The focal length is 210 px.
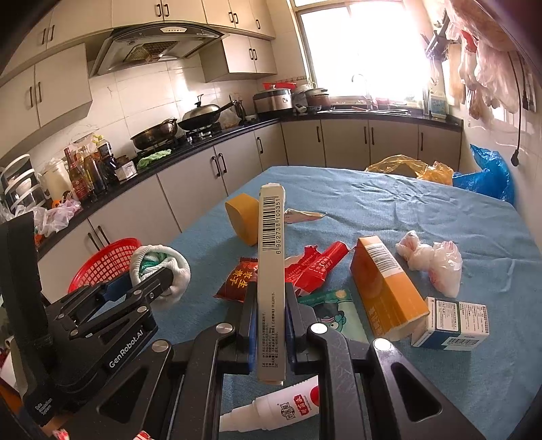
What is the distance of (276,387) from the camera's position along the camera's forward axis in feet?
0.448

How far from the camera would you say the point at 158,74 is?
3.484 ft

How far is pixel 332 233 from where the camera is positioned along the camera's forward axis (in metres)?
0.289

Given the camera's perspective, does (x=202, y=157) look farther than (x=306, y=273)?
Yes

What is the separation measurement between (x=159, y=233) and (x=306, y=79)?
1.932 meters

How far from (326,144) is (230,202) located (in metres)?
1.432

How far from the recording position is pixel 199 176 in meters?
1.065

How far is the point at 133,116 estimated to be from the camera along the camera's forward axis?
1.046 meters

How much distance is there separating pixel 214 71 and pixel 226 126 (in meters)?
0.539

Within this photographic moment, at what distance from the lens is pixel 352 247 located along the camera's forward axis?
255mm

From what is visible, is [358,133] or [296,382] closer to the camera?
[296,382]

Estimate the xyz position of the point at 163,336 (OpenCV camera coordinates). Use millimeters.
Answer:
(-116, 115, 191)

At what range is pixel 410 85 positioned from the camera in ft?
3.741

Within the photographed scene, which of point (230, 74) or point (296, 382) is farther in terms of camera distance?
point (230, 74)

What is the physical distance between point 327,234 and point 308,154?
148.0 cm

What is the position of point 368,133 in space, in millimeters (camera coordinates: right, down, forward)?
(718, -708, 1217)

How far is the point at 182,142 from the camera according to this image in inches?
43.92

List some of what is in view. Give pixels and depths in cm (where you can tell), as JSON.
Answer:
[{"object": "red wrapper", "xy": [318, 264], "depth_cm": 18.3}, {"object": "white tube", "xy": [271, 406], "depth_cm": 10.3}, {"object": "small blue-white box", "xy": [454, 325]}, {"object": "orange carton", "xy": [386, 288], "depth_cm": 15.0}, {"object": "flat white medicine box", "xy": [271, 257], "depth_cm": 10.5}]
